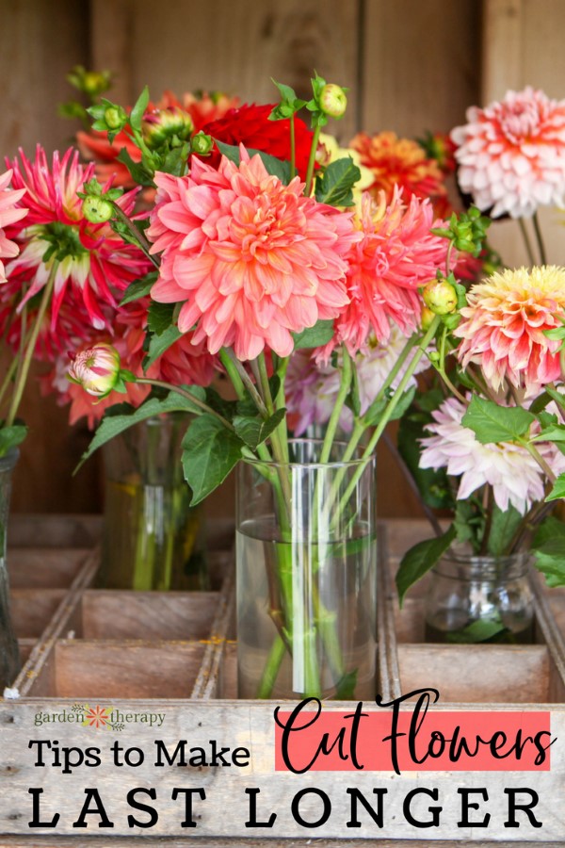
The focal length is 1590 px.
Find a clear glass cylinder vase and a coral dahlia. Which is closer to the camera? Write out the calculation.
Clear glass cylinder vase: pixel (306, 575), depth ~ 110.7 cm
Coral dahlia: pixel (249, 255), depth ~ 96.6 cm
Compare the depths: 96.6 < 110.7
Closer to the camera: coral dahlia
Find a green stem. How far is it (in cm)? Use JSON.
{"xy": [30, 348], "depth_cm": 115.8}
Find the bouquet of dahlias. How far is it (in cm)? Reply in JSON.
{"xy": [278, 326], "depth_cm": 97.8}
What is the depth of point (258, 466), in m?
1.109
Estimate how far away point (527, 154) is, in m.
1.342
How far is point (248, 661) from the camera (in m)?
1.144
